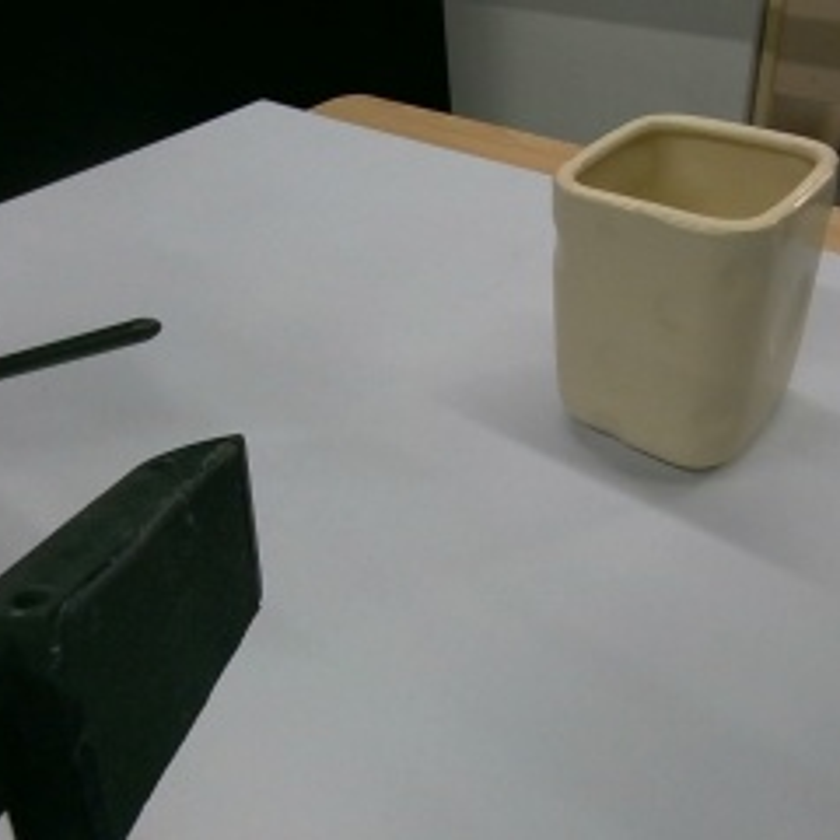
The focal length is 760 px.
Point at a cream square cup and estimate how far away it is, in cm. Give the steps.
Pixel: (687, 187)
Edge pixels: (639, 447), (707, 121)
Size in pixels = √((707 − 639)² + (447 − 121)²) = 333 px
Physical size ≈ 12.6 cm
Depth = focal length × physical size ÷ size in pixels = 760 × 12.6 ÷ 333 = 28.8 cm
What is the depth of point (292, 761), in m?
0.22
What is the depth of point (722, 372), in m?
0.26
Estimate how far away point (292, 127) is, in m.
0.60
